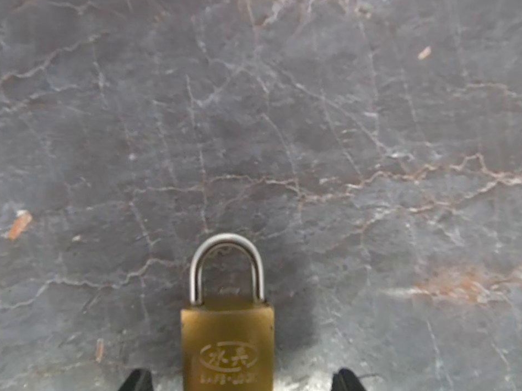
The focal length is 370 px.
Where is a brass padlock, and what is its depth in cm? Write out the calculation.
Position in the image: (227, 350)
Opposite edges: (180, 319), (274, 319)
Apparent span = 274 - 180 = 94 px
Real span ≈ 2.5 cm
Depth = focal length · real span / apparent span = 370 · 2.5 / 94 = 9.8 cm
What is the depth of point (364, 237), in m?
0.108
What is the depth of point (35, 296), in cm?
10.2
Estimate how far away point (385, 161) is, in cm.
10.7
